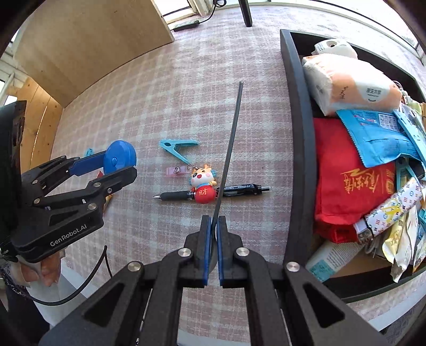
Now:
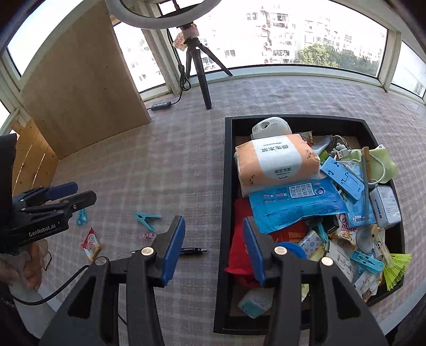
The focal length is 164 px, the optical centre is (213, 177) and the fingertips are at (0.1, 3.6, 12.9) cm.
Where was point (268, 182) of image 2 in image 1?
[357, 101]
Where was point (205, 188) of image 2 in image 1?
[261, 105]
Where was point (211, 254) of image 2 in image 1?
[274, 195]
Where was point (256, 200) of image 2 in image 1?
[349, 119]
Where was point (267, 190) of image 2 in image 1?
[355, 111]
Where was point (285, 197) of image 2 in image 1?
[376, 124]
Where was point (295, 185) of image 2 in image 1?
[383, 114]
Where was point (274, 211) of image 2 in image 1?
[377, 138]
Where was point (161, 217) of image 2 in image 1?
[199, 142]
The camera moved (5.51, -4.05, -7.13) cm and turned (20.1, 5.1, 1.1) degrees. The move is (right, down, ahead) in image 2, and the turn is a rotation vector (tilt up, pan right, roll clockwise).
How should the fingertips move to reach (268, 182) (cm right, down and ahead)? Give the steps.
Same point in image 1: (357, 101)
Lens distortion: too large to triangulate
Depth ≈ 19.3 cm
Right of the camera ≈ 6.7 cm
Down from the camera ≈ 0.6 cm
From the fingertips = (right, down, depth) - fingertips = (6.7, 0.6, 19.3) - (0.1, 3.6, 12.9) = (6.6, -3.0, 6.4) cm
If I closed now, would that point be between the fingertips? no
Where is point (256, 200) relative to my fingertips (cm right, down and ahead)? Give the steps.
Same point in image 1: (349, 119)
Lens distortion: too large to triangulate
Depth ≈ 19.2 cm
Right of the camera ≈ 5.2 cm
Down from the camera ≈ 2.7 cm
From the fingertips = (right, down, depth) - fingertips = (5.2, 2.7, 19.2) - (0.1, 3.6, 12.9) = (5.1, -0.9, 6.3) cm
If I closed now, would that point be between the fingertips? no
